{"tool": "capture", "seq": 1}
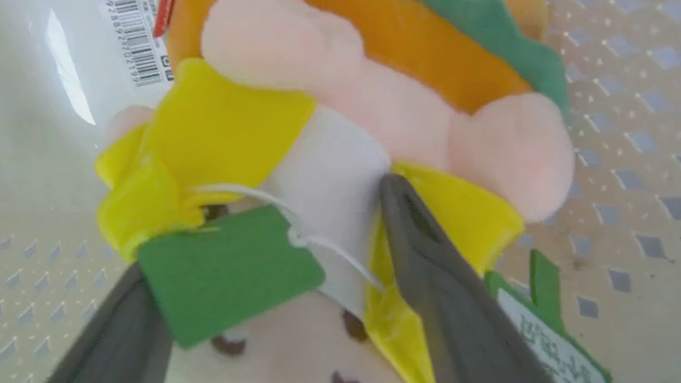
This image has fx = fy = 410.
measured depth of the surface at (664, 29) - 11.6 centimeters
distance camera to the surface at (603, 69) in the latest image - 13.7 centimeters
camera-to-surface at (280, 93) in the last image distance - 9.9 centimeters
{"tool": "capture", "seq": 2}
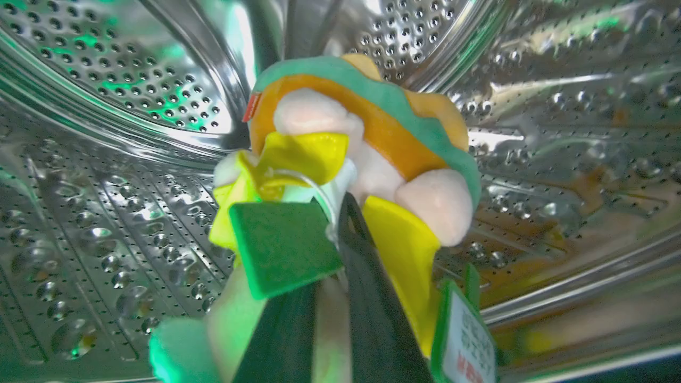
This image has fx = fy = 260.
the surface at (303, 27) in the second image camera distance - 27.3 centimeters
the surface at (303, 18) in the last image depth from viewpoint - 26.6 centimeters
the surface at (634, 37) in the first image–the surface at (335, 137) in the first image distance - 9.9 centimeters
